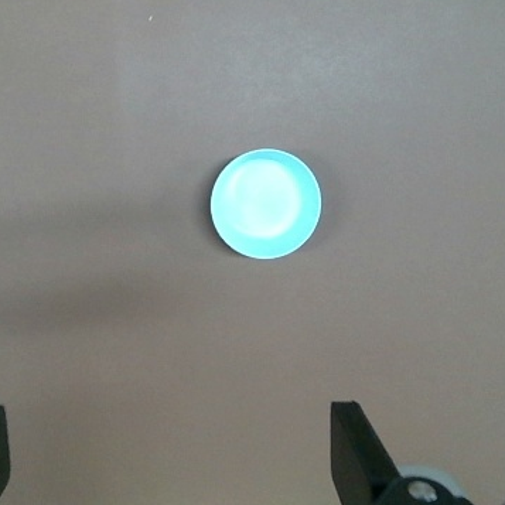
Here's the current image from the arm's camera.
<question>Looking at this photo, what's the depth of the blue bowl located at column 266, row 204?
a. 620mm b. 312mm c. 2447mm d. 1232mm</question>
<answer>a</answer>
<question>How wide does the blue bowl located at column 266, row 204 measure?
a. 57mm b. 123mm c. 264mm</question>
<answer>b</answer>
